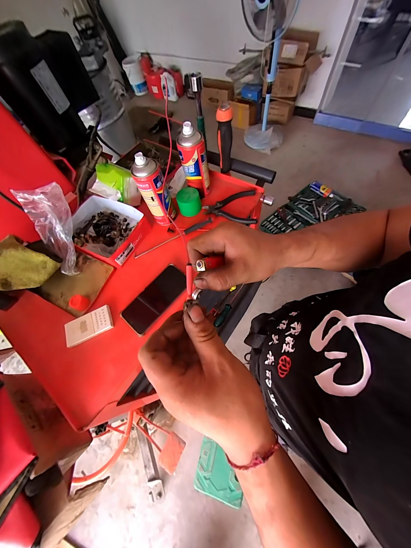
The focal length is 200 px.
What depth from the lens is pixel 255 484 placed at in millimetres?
156

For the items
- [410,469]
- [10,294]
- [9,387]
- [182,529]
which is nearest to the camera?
[410,469]

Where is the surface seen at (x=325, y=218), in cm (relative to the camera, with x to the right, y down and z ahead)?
(92.5, -43.0, 151.7)

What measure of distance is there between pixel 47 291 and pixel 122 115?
2037 millimetres

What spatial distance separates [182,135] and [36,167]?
1.461ft

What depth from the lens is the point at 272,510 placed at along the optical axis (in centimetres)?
15.2

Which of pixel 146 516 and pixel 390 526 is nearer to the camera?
pixel 390 526

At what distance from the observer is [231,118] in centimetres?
47.7

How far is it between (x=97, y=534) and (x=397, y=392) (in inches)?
67.44

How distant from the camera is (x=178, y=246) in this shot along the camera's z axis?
50.9 cm

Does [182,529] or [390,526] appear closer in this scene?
[390,526]

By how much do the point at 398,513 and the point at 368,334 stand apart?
0.123 m

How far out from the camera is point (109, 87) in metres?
1.640

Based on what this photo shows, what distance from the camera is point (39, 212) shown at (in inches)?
17.90

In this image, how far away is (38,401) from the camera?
0.423 metres

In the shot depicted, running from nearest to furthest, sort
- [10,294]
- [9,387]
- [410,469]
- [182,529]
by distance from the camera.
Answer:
[410,469] < [9,387] < [10,294] < [182,529]

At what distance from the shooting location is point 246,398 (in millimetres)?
161

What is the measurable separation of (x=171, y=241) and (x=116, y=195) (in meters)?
0.202

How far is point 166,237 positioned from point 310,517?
0.520 m

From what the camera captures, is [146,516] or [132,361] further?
[146,516]

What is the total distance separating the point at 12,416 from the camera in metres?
0.353

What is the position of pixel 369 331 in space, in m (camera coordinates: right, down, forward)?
(0.162, 0.056, 0.195)

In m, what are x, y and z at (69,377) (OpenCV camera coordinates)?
(-0.284, 0.214, 0.403)
